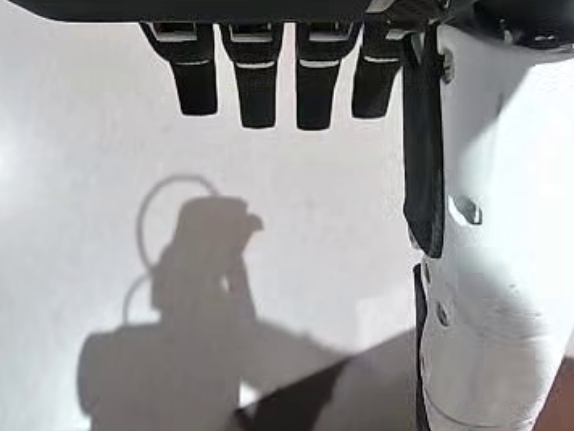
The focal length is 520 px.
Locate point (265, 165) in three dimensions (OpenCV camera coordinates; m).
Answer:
(-0.029, -0.067, 0.690)

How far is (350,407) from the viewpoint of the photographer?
2.102ft

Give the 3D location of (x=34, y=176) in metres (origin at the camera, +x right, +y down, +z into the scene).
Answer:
(-0.300, -0.047, 0.626)

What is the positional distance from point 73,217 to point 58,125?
0.12 m

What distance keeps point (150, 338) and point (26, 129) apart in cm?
29.2

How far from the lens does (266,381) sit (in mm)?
638

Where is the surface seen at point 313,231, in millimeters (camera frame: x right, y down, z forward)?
(34, 20, 687)

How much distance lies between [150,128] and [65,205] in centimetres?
13.9

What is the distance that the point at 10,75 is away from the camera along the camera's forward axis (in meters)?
0.64

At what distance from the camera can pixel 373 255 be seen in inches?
27.46

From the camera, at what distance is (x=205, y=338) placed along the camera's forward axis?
0.63 metres

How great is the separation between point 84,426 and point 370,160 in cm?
46.8

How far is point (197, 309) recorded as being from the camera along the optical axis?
0.64 m

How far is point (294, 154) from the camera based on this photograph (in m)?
0.70

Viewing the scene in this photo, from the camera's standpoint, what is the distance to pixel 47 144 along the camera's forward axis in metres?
0.64

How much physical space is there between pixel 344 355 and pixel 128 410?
255 millimetres

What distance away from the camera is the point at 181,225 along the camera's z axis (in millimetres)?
654

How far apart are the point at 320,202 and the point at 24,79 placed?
40.3 centimetres
